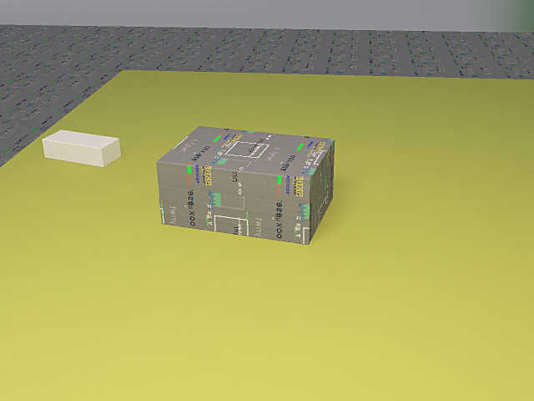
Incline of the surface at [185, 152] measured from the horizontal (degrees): 0
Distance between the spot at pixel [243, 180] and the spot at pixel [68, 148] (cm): 38
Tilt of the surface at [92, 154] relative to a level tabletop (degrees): 90
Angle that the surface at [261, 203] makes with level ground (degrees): 90
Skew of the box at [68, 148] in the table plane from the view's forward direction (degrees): 67
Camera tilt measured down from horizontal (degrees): 26
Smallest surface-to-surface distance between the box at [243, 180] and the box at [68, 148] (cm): 17
